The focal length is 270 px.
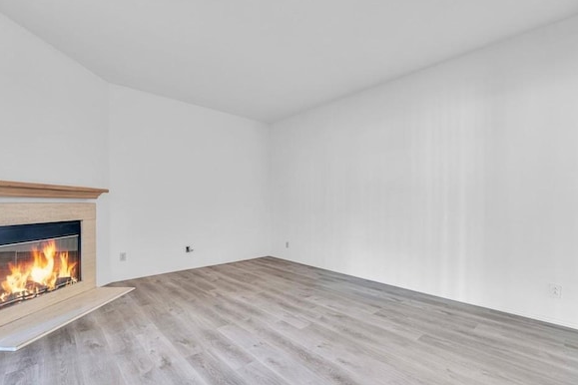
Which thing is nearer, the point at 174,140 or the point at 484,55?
the point at 484,55

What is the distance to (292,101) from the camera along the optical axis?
429cm

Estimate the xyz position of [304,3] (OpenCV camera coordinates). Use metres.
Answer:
(0.12, -1.50, 2.15)

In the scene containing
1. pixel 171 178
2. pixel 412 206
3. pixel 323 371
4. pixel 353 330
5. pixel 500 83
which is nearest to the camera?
pixel 323 371

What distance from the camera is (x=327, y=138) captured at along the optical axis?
173 inches

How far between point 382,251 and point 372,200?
704mm

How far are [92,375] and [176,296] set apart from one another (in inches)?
54.5

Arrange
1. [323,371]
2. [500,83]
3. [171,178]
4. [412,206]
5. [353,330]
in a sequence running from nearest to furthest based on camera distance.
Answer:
[323,371] → [353,330] → [500,83] → [412,206] → [171,178]

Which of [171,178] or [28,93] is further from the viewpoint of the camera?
[171,178]

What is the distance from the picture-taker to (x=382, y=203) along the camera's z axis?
11.9 feet

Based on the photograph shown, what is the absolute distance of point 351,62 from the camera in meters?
3.09

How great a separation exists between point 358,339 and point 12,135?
3491mm

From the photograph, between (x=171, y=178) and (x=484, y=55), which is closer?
(x=484, y=55)

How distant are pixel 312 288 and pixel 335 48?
109 inches

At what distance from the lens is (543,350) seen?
6.47 feet

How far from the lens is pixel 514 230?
2586 mm

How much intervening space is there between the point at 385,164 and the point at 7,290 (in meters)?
4.18

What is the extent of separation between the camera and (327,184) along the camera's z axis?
4.36 meters

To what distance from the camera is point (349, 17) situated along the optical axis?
233cm

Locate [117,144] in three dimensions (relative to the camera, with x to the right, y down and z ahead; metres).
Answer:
(-2.34, -0.65, 3.57)

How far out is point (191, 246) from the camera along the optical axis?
4252 mm

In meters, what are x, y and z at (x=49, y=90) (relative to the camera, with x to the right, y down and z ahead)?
(-2.46, -1.05, 2.70)

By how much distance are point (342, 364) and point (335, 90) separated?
3.37 m
